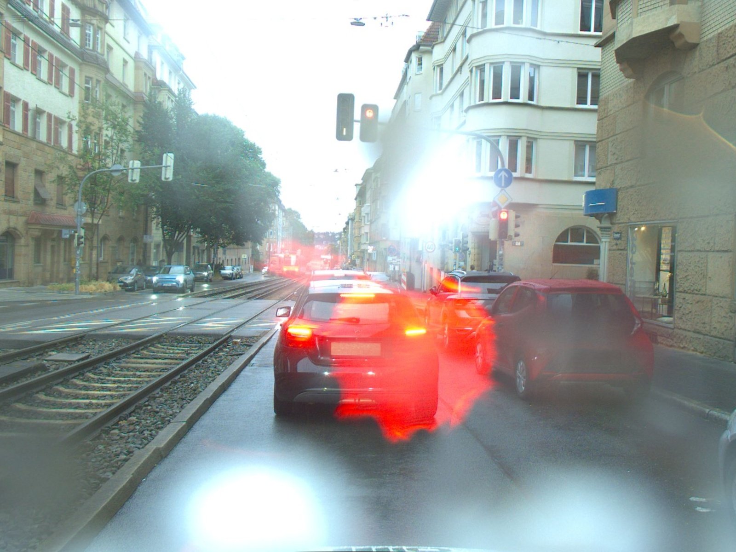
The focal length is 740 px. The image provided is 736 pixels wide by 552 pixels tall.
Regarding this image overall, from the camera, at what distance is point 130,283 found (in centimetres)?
4352

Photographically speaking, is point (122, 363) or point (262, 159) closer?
point (122, 363)

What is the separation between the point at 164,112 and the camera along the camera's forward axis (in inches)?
2249

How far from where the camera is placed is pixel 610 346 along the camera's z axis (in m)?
9.10

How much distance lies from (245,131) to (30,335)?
66.5m

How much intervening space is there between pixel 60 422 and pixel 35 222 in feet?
114

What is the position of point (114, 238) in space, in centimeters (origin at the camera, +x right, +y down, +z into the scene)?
(-1877, -265, 5469)

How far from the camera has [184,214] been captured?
56245 mm

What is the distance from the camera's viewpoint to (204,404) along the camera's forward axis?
796 cm

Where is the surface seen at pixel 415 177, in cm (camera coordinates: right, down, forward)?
(365, -729, 5773)

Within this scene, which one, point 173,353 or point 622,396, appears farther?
point 173,353

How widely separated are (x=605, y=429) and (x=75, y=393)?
22.2 ft

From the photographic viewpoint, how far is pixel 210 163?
2230 inches

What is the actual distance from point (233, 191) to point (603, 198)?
43208 mm

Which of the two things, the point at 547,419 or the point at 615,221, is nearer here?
the point at 547,419

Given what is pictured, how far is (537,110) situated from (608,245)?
1711cm

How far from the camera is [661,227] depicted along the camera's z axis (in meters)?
19.1

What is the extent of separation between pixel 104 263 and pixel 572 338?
1916 inches

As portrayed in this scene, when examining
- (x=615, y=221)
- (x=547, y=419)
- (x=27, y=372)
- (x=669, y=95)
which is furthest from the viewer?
(x=615, y=221)

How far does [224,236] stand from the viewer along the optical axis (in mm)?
77991

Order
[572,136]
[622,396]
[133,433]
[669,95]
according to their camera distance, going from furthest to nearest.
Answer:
[572,136]
[669,95]
[622,396]
[133,433]

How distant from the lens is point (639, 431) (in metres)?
8.78

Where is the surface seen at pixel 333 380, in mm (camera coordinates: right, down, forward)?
(-345, 1001, 7500)
